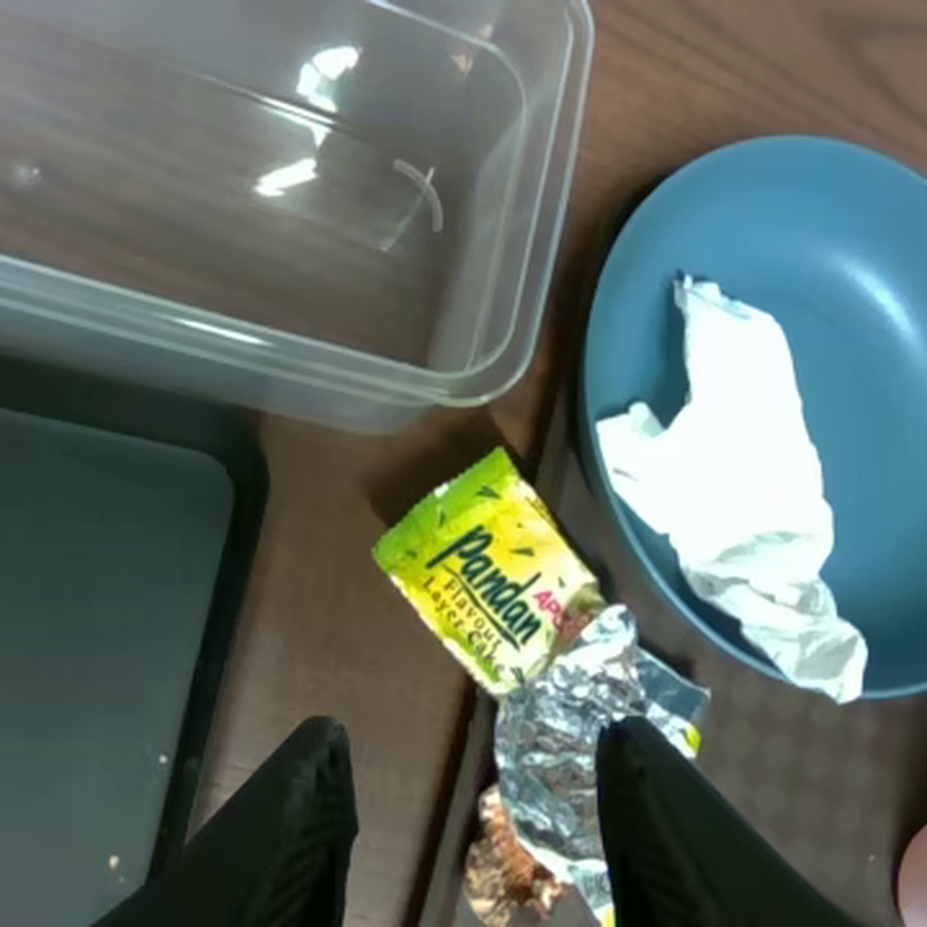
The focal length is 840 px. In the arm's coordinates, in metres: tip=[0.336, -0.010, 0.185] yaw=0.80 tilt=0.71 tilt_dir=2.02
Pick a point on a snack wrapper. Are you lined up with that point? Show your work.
Snack wrapper: at (477, 557)
Where the gripper would land if lowered straight down: (308, 679)
Offset right in the image ~ 0.049 m
Offset up in the image ~ 0.040 m
Image right, in the arm's axes = (cos(yaw), sin(yaw)) = (cos(0.80), sin(0.80)) = (0.697, 0.717)
Image up, in the arm's axes = (-sin(yaw), cos(yaw)) = (-0.717, 0.697)
Move = offset right * image right + offset up * image up = 0.049 * (0.697, 0.717) + 0.040 * (-0.717, 0.697) = (0.005, 0.063) m
Goal = tip + move = (0.336, -0.010) + (0.005, 0.063) = (0.341, 0.053) m
Distance to move = sqrt(0.005**2 + 0.063**2) = 0.063 m
Lined up (within 0.02 m)? 0.063 >= 0.02, so no
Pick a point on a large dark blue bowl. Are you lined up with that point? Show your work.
Large dark blue bowl: at (802, 220)
Where the gripper would land if lowered straight down: (308, 679)
Offset right in the image ~ 0.184 m
Offset up in the image ~ 0.181 m
Image right, in the arm's axes = (cos(yaw), sin(yaw)) = (cos(0.80), sin(0.80)) = (0.697, 0.717)
Image up, in the arm's axes = (-sin(yaw), cos(yaw)) = (-0.717, 0.697)
Move = offset right * image right + offset up * image up = 0.184 * (0.697, 0.717) + 0.181 * (-0.717, 0.697) = (-0.002, 0.258) m
Goal = tip + move = (0.336, -0.010) + (-0.002, 0.258) = (0.334, 0.248) m
Distance to move = sqrt((-0.002)**2 + 0.258**2) = 0.258 m
Lined up (within 0.02 m)? 0.258 >= 0.02, so no
